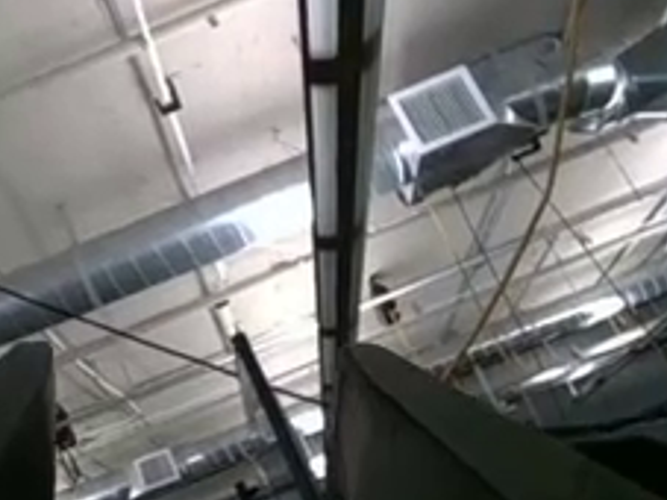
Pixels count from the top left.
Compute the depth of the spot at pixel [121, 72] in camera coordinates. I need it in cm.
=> Maybe 309.9 centimeters.
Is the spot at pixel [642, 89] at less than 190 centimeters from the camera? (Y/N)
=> N
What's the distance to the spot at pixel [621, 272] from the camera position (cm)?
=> Its depth is about 631.5 centimeters.
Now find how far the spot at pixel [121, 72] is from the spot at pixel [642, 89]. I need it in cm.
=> approx 230.1 centimeters
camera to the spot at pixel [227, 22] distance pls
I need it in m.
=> That's 3.113 meters.
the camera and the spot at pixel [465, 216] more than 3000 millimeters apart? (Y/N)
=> Y
